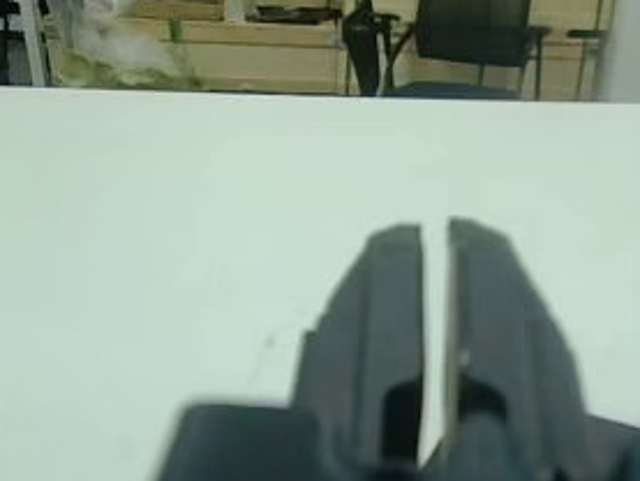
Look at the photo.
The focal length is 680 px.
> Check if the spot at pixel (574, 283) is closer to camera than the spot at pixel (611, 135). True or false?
true
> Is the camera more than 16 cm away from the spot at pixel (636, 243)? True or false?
true
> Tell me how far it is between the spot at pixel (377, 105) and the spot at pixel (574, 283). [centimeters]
38.3
